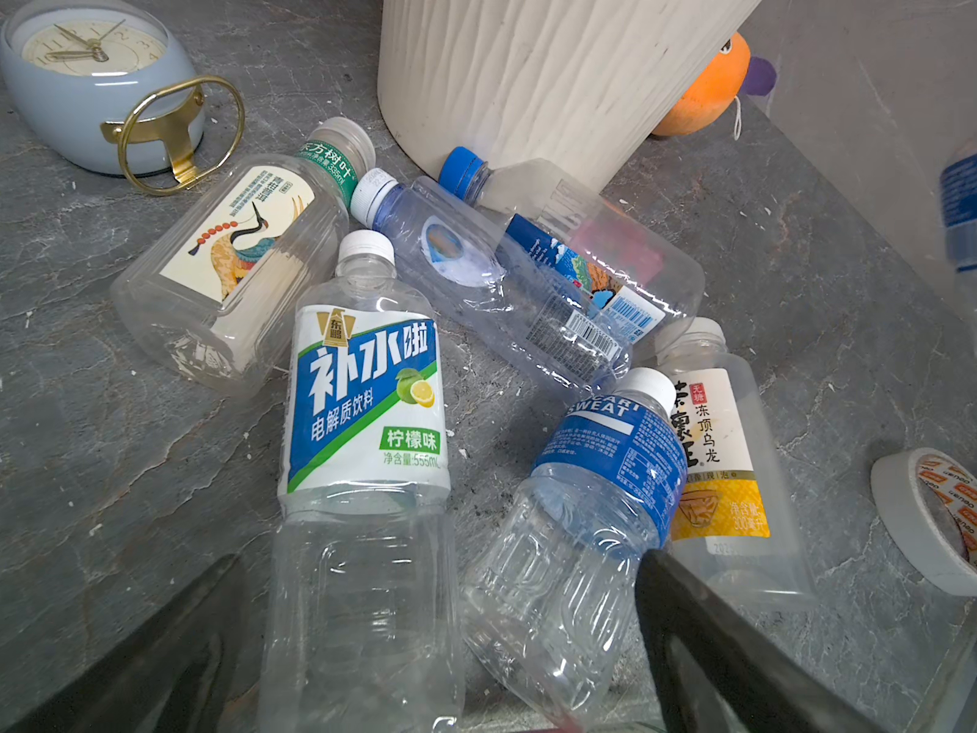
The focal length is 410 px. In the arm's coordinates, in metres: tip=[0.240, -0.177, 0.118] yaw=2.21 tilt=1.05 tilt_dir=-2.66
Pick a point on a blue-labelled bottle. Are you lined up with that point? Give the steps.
Blue-labelled bottle: at (643, 281)
Spot straight below the gripper: (405, 595)
Offset right in the picture ≈ 0.134 m
Offset up in the picture ≈ 0.152 m
Picture right, in the arm's axes = (cos(yaw), sin(yaw)) = (cos(2.21), sin(2.21)) = (-0.597, 0.803)
Picture up, in the arm's axes = (-sin(yaw), cos(yaw)) = (-0.803, -0.597)
Move = offset right * picture right + offset up * picture up = 0.134 * (-0.597, 0.803) + 0.152 * (-0.803, -0.597) = (-0.202, 0.017) m
Goal = tip + move = (0.240, -0.177) + (-0.202, 0.017) = (0.038, -0.160) m
Distance to move = sqrt((-0.202)^2 + 0.017^2) = 0.203 m
Lined up (within 0.02 m)? 0.203 >= 0.02, so no
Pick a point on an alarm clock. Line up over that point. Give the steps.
Alarm clock: at (89, 57)
Spot straight below the gripper: (405, 595)
Offset right in the picture ≈ -0.177 m
Offset up in the picture ≈ 0.226 m
Picture right, in the arm's axes = (cos(yaw), sin(yaw)) = (cos(2.21), sin(2.21)) = (-0.597, 0.803)
Picture up, in the arm's axes = (-sin(yaw), cos(yaw)) = (-0.803, -0.597)
Move = offset right * picture right + offset up * picture up = -0.177 * (-0.597, 0.803) + 0.226 * (-0.803, -0.597) = (-0.076, -0.277) m
Goal = tip + move = (0.240, -0.177) + (-0.076, -0.277) = (0.164, -0.454) m
Distance to move = sqrt((-0.076)^2 + (-0.277)^2) = 0.287 m
Lined up before the move (within 0.02 m)? 0.287 >= 0.02, so no
